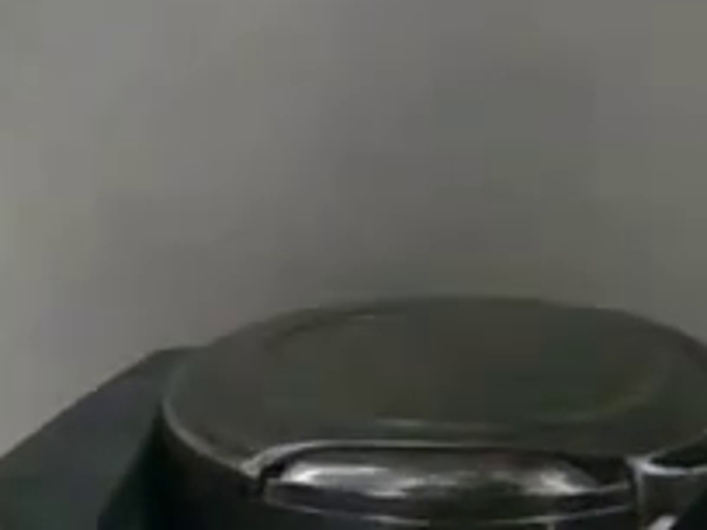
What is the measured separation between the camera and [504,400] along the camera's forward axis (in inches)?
3.39

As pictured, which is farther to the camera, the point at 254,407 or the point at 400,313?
the point at 400,313

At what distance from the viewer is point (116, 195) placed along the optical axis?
0.460 feet

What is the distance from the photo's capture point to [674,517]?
0.256 ft

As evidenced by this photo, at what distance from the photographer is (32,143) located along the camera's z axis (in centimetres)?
14.0

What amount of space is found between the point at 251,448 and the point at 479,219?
2.59 inches

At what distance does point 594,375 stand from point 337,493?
2.6 cm

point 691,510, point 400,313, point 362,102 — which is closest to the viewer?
point 691,510

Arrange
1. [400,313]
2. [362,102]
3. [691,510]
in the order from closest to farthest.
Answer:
[691,510] < [400,313] < [362,102]

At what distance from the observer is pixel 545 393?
0.088 m

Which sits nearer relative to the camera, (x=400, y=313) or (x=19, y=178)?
(x=400, y=313)

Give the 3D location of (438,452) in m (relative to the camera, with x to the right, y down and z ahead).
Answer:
(0.006, 0.013, 0.078)

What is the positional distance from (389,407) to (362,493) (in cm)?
1.1

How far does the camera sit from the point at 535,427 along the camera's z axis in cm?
8.2

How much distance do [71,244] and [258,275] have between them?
2.4 cm

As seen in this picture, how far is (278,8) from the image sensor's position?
0.448ft

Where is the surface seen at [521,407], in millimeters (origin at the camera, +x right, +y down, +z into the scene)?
(13, 11, 85)

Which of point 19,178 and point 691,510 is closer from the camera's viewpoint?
point 691,510

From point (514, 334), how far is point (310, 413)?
25 mm

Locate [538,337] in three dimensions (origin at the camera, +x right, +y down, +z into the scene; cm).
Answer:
(1.6, 0.6, 10.0)

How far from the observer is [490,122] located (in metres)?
0.137

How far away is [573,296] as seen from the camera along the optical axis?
0.457ft
